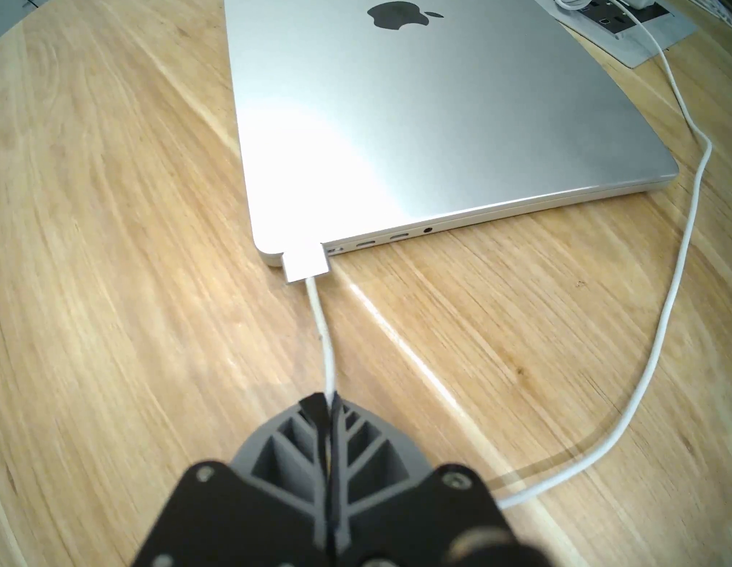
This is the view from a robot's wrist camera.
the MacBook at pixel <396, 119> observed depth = 17 centimetres
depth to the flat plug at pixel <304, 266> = 14 centimetres
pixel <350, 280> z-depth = 16 centimetres
